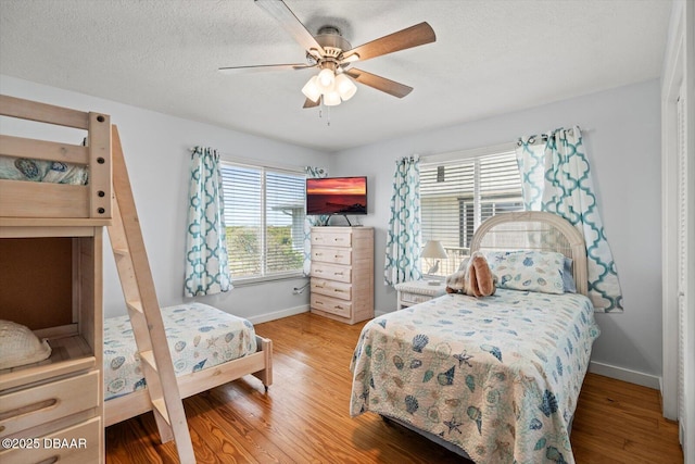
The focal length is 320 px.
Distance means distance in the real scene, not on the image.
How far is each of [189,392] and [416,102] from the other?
303 cm

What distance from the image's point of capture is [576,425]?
6.98 feet

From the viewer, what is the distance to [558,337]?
5.82ft

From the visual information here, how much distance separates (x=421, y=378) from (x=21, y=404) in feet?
5.29

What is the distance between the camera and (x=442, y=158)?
384 centimetres

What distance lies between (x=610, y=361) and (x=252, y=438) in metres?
3.01

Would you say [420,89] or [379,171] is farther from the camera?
[379,171]

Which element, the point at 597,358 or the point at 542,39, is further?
the point at 597,358

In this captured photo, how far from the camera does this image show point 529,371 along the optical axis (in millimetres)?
1405

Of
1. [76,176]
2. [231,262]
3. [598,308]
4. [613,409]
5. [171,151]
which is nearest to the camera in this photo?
[76,176]

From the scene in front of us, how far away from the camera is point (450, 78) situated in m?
2.56

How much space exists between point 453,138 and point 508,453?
10.6 ft

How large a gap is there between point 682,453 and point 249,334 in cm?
282

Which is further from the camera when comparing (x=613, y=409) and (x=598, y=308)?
(x=598, y=308)

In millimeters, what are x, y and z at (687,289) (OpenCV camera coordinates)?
(1335, 226, 1255)

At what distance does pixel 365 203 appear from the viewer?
14.6 ft

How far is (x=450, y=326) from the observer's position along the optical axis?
191cm

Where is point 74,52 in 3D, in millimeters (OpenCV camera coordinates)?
(-1850, -1213, 2168)

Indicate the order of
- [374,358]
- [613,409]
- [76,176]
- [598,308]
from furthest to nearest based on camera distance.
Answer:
[598,308]
[613,409]
[374,358]
[76,176]

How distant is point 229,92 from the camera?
2826mm

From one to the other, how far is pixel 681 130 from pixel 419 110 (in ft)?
6.39

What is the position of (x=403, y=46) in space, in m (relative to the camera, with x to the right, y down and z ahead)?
(0.30, -1.00, 1.72)

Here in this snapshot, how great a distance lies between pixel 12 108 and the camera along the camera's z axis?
1.06 meters
